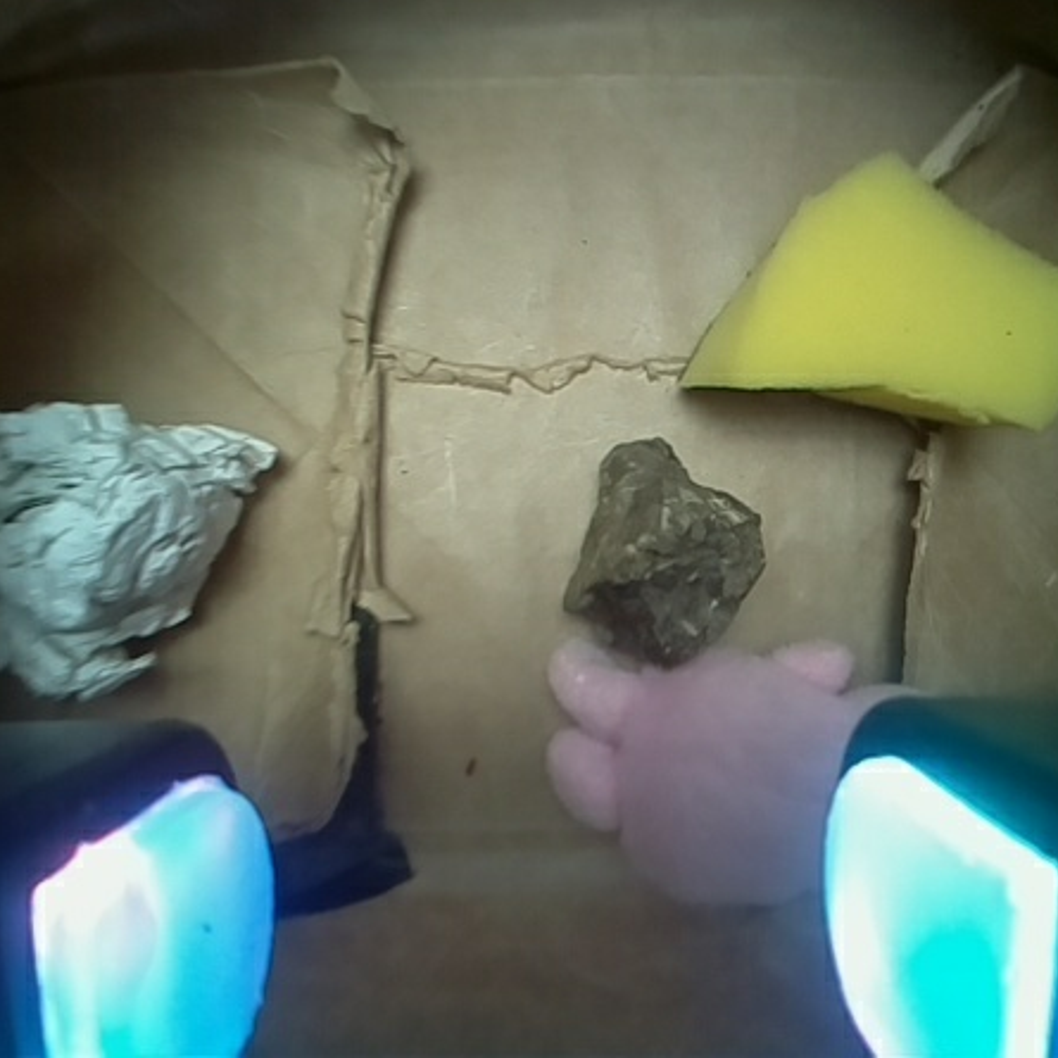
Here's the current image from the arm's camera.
(1) Using a camera-centered coordinate system with x right, y down, z forward, where is the yellow sponge wedge, in cm?
Solution: [6.1, -3.2, 12.3]
(2) Taking the camera as the origin, where is the rock? Express it as x, y, z in cm along x right, y down, z forward.
Solution: [2.3, 0.8, 12.5]
(3) in camera coordinates (x right, y down, z forward), what is the position of the crumpled pale paper wad? use cm.
Solution: [-6.6, 0.5, 11.3]
